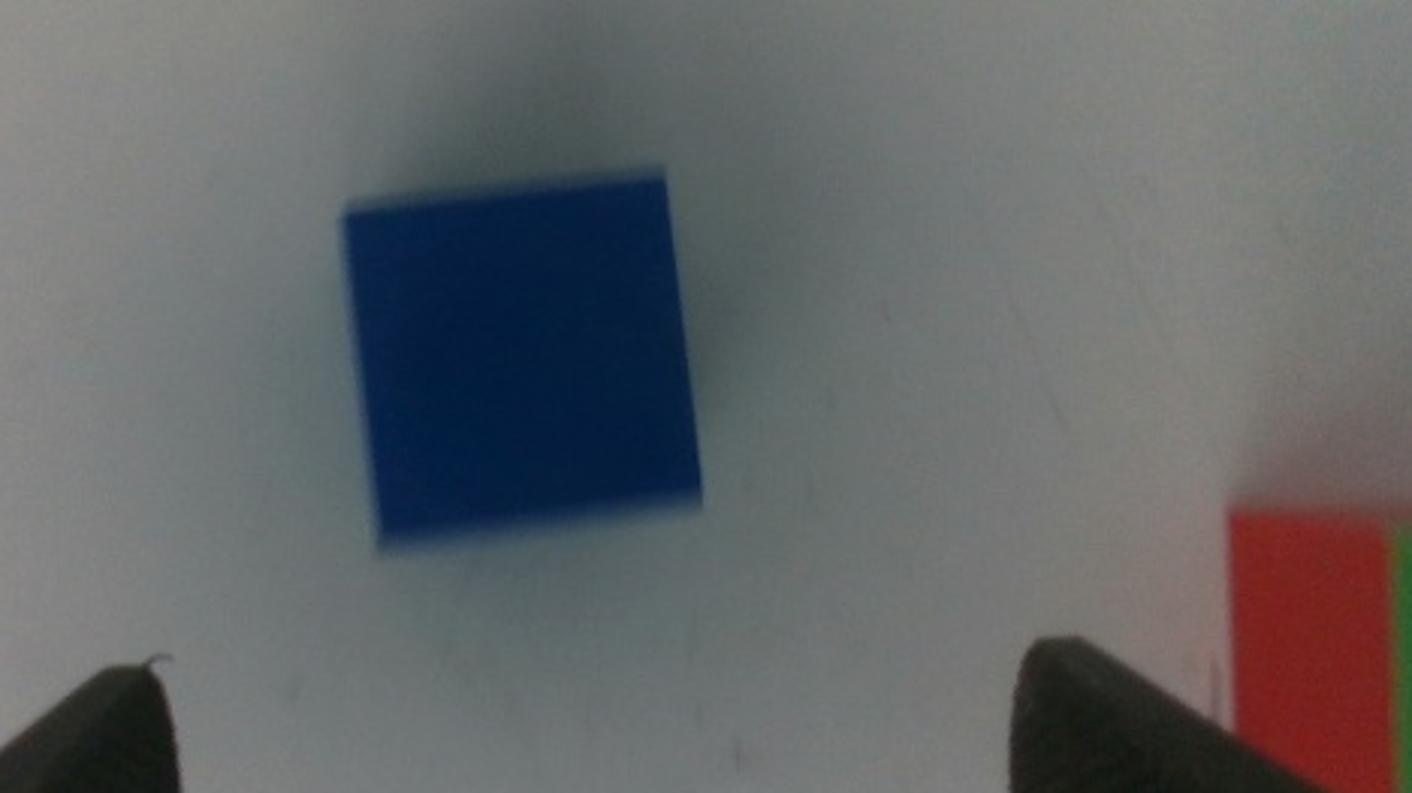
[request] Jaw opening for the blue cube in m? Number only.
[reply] 0.049
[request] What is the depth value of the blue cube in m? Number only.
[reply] 0.201
